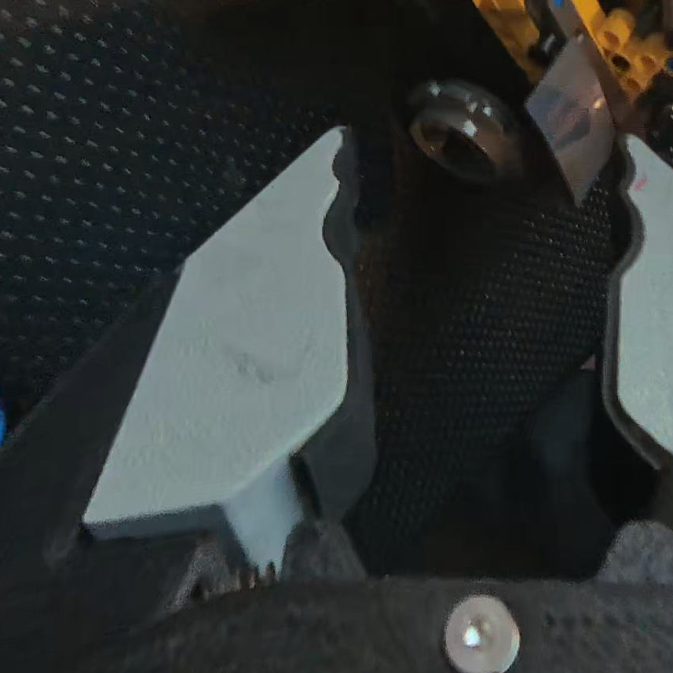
Question: Compare the depth of the spot at pixel (x=123, y=502) and the spot at pixel (x=667, y=73). Which is farther? Answer in a sentence.
Answer: From the camera's viewpoint, the farther of the spot at pixel (x=123, y=502) and the spot at pixel (x=667, y=73) is the spot at pixel (x=667, y=73).

Question: Could you tell me how far apart the spot at pixel (x=255, y=113) and the spot at pixel (x=84, y=294) really are? Answer in a sentence.
Answer: The real-world distance between the spot at pixel (x=255, y=113) and the spot at pixel (x=84, y=294) is approximately 55 millimetres.

Question: What depth does the camera see the small dark wheel near (x=459, y=128) at? Answer in a sentence.
Answer: The camera sees the small dark wheel near (x=459, y=128) at a depth of 157 millimetres.

Question: I need to know which of the spot at pixel (x=255, y=113) and the spot at pixel (x=514, y=384) is farther from the camera. Answer in a sentence.
Answer: Comparing how far the spot at pixel (x=255, y=113) and the spot at pixel (x=514, y=384) are from the camera, the farther is the spot at pixel (x=514, y=384).

Question: What's the distance to the spot at pixel (x=541, y=502) from the camera position? Answer in a sentence.
Answer: Seen from the camera, the spot at pixel (x=541, y=502) lies at a depth of 306 millimetres.

